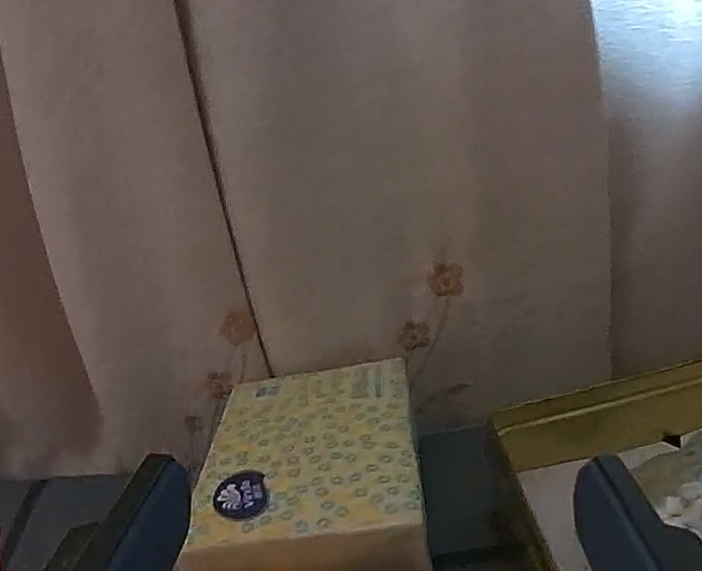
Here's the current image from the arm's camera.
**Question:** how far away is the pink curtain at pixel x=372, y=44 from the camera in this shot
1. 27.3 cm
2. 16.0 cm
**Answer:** 1

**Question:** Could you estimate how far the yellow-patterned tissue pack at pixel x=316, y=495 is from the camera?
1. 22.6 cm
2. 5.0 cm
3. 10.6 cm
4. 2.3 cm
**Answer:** 1

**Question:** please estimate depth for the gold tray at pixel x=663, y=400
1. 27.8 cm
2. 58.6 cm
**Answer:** 1

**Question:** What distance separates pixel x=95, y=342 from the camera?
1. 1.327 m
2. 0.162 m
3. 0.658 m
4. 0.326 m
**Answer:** 4

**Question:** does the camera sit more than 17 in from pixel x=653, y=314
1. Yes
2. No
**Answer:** 2

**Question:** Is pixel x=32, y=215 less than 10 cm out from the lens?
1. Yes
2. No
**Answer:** 2

